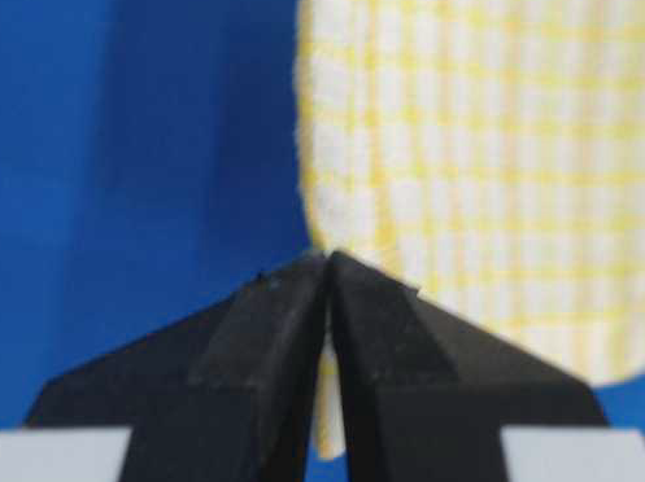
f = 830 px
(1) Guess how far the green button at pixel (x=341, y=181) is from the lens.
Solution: I don't see a green button.
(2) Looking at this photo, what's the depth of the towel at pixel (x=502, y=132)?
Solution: 9.1 inches
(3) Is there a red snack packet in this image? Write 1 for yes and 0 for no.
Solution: 0
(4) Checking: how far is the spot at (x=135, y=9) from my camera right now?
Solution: 9.0 inches
